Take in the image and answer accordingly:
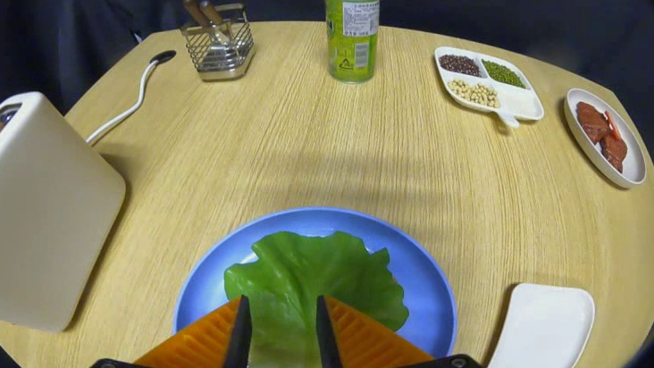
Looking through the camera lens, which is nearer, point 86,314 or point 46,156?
point 46,156

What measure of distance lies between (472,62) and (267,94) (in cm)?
33.0

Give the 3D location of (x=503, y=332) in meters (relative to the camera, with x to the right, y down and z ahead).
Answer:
(0.154, 0.139, 0.181)

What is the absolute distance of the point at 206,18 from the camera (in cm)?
27.0

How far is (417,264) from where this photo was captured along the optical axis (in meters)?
0.203

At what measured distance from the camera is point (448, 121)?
0.329m

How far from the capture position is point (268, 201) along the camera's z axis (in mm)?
275

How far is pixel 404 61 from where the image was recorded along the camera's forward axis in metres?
0.415

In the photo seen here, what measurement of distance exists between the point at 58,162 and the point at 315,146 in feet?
0.842

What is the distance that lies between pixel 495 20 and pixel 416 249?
1.900 feet

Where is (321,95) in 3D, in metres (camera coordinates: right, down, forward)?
(-0.005, -0.133, 0.369)

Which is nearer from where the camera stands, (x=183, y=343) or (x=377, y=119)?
(x=183, y=343)

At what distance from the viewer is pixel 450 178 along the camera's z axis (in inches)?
11.09

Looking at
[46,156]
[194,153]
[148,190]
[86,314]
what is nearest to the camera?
[46,156]

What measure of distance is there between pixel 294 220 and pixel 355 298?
8.4cm

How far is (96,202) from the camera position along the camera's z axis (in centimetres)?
22.0

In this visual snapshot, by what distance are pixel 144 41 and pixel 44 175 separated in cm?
66.7

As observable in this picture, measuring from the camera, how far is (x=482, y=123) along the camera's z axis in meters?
0.326

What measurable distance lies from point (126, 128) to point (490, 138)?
1.634 feet

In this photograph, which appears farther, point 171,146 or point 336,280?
point 171,146

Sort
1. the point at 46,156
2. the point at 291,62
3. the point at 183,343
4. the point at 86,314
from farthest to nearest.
the point at 291,62 → the point at 86,314 → the point at 46,156 → the point at 183,343

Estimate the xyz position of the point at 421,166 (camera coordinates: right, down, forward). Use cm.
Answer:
(9.8, -2.0, 29.2)

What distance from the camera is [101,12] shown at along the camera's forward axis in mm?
534
